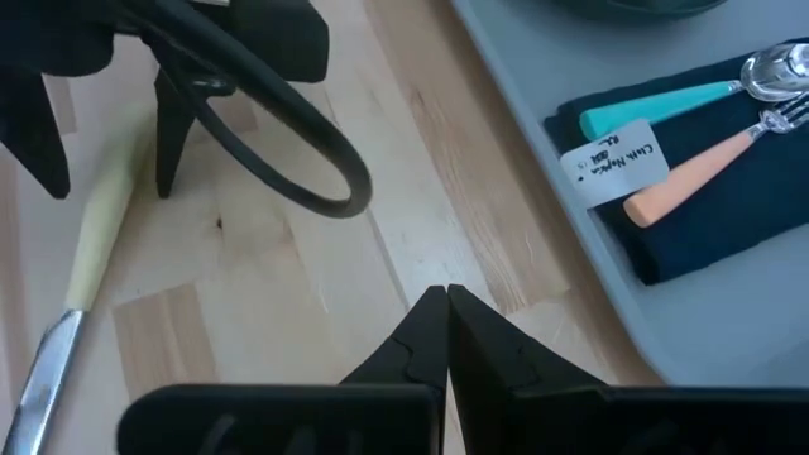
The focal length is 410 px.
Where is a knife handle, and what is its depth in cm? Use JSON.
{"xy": [130, 134], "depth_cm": 22.2}
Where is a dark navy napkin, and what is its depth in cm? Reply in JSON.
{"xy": [748, 206], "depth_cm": 24.1}
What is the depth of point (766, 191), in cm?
24.7
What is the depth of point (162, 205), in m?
0.21
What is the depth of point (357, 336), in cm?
20.4
